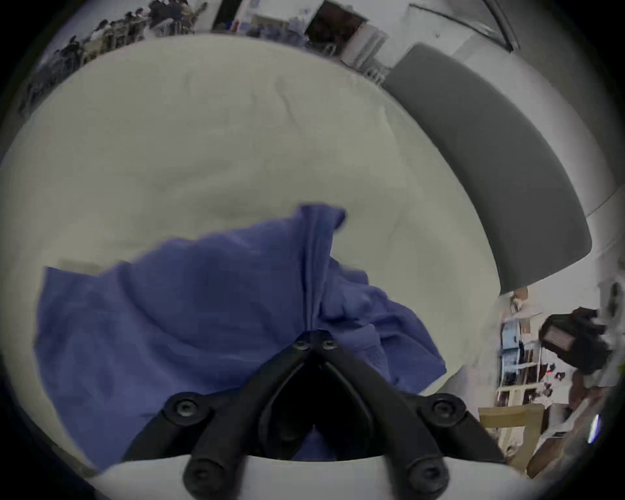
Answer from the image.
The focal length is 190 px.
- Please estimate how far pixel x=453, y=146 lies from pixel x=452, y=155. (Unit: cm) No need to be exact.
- approx. 5 centimeters
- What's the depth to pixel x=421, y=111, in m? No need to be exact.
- approx. 0.72 meters
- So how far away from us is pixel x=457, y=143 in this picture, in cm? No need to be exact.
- approx. 60 centimeters
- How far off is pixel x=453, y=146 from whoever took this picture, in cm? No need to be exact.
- approx. 62 centimeters
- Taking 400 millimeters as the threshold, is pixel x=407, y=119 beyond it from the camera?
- yep
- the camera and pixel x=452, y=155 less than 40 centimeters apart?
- nope
